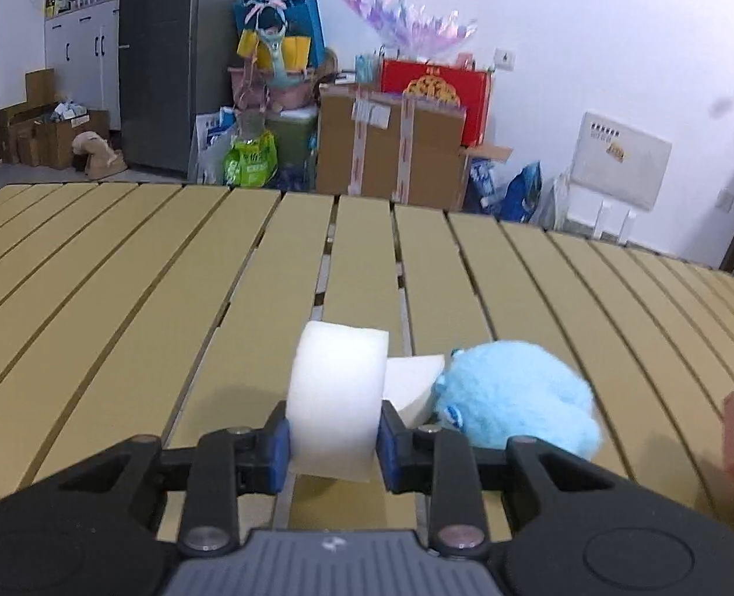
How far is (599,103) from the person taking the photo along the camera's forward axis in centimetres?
159.3

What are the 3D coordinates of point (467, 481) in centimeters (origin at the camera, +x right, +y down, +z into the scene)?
(2.0, 3.6, 7.9)

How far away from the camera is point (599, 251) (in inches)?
18.12

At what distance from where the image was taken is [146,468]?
77mm

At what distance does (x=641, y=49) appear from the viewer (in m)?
1.39

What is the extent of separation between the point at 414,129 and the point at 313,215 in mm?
1074

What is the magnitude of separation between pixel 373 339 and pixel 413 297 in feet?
0.59

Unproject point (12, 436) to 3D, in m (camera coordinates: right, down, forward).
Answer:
(-0.179, 0.071, 0.159)

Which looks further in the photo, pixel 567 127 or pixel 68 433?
pixel 567 127

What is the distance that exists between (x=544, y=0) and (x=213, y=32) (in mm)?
1504

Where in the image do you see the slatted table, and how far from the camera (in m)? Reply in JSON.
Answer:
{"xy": [106, 289], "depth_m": 0.280}

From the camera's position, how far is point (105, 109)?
7.262 feet

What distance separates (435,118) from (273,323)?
1249 mm

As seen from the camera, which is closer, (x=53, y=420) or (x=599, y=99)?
(x=53, y=420)

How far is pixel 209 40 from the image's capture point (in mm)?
1653

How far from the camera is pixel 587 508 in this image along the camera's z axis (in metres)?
0.06

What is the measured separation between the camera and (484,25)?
5.314 ft

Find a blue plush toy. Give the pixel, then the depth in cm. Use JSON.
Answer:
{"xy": [520, 397], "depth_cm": 18.6}

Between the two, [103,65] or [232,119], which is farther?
[103,65]
